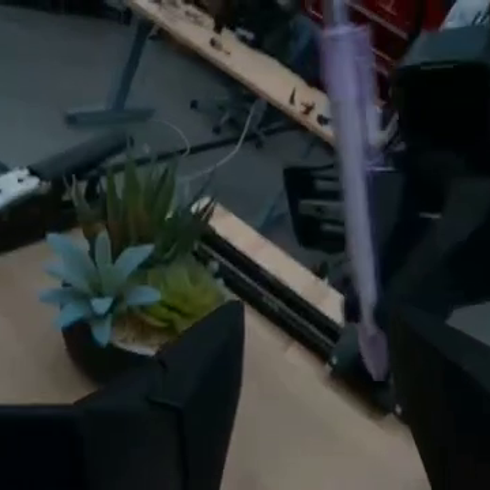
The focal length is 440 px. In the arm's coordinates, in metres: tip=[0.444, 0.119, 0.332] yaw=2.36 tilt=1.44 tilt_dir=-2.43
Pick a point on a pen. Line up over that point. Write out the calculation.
Pen: at (350, 177)
Spot straight below the gripper: below the image
Error right in the image ≈ -0.002 m
Error up in the image ≈ 0.042 m
Image right, in the arm's axes = (cos(yaw), sin(yaw)) = (cos(2.36), sin(2.36)) = (-0.710, 0.704)
Image up, in the arm's axes = (-sin(yaw), cos(yaw)) = (-0.704, -0.710)
Move = error right * image right + error up * image up = -0.002 * (-0.710, 0.704) + 0.042 * (-0.704, -0.710) = (-0.028, -0.031) m
New position = tip + move = (0.444, 0.119) + (-0.028, -0.031) = (0.416, 0.088) m
Length of the move = sqrt((-0.028)^2 + (-0.031)^2) = 0.042 m
Lined up to begin with (within 0.02 m)? 0.042 >= 0.02, so no
